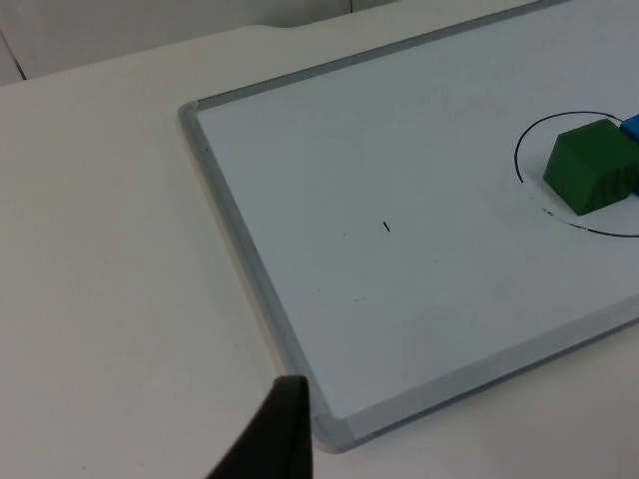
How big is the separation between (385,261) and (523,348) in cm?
11.9

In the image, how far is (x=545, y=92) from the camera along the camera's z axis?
0.606 meters

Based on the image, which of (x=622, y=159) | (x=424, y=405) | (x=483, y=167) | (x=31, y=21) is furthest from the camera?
(x=31, y=21)

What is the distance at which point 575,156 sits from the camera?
47.9cm

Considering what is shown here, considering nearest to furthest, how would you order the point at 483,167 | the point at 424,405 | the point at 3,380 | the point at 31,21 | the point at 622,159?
the point at 424,405 < the point at 3,380 < the point at 622,159 < the point at 483,167 < the point at 31,21

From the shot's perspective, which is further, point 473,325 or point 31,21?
point 31,21

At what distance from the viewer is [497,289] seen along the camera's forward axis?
457 millimetres

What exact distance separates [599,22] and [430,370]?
48.8 centimetres

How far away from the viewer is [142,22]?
0.675 metres

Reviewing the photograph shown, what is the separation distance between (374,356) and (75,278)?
243 millimetres

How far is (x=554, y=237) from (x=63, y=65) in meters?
0.540

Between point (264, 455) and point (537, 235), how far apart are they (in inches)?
17.38

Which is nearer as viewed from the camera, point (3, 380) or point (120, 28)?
point (3, 380)

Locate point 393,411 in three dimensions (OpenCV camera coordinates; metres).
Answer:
(0.046, 0.105, 0.399)

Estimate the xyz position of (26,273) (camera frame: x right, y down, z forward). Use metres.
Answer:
(-0.235, 0.019, 0.489)

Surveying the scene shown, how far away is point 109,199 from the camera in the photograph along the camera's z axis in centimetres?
54.0

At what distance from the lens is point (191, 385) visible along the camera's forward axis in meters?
0.419

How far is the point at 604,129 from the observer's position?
49.3 centimetres

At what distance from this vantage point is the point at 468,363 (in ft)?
1.373

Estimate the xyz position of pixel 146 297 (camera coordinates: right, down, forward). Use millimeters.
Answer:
(-135, 36, 469)

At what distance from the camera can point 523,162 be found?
54.3 centimetres

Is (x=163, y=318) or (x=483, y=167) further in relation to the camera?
(x=483, y=167)

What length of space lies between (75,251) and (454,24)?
0.480 meters
